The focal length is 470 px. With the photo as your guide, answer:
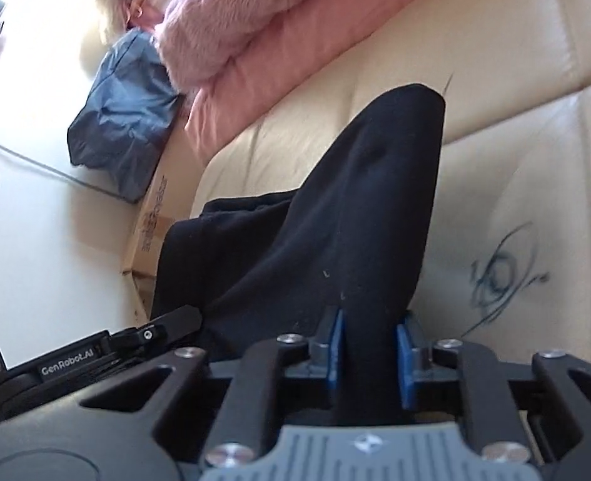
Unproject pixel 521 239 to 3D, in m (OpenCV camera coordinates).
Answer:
(0.105, 0.001, 0.200)

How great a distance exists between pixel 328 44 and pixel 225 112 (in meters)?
0.239

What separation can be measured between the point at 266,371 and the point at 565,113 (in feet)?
0.629

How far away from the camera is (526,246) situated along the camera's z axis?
0.644 feet

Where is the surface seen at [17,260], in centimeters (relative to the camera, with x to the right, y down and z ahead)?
(-85.6, 7.5, 124.1)

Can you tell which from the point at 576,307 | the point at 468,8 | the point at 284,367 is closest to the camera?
the point at 284,367

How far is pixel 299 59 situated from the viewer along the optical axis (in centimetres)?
47.2

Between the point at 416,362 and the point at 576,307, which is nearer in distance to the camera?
the point at 416,362

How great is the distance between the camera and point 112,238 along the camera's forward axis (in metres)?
1.399

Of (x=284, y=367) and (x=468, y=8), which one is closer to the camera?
(x=284, y=367)

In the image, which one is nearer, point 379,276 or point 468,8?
point 379,276

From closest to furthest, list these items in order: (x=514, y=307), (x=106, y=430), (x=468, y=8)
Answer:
1. (x=106, y=430)
2. (x=514, y=307)
3. (x=468, y=8)

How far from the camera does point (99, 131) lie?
119.5 centimetres

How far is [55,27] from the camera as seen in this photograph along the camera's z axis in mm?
1369

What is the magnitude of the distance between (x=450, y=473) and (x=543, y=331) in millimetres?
153

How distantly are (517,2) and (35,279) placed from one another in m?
1.411

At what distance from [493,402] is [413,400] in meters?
0.024

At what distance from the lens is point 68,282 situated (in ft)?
4.308

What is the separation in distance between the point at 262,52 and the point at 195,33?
0.320 ft

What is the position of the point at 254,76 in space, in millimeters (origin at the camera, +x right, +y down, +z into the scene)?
(-55, -199, 549)

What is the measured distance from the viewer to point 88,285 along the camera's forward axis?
4.401 feet

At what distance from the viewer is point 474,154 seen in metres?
0.241

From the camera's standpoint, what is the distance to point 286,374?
92 mm
